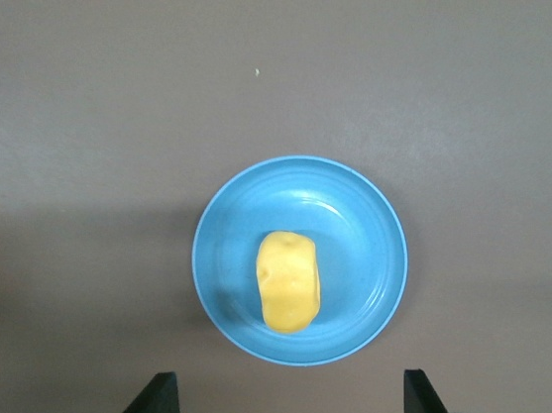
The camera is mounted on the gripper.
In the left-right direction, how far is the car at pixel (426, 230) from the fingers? No car visible.
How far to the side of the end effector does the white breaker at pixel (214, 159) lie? Not in the image.
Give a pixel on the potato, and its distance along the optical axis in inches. (288, 279), 12.8 inches
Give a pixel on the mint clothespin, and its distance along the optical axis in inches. Can't see any mint clothespin.
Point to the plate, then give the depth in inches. (374, 248), 14.2 inches
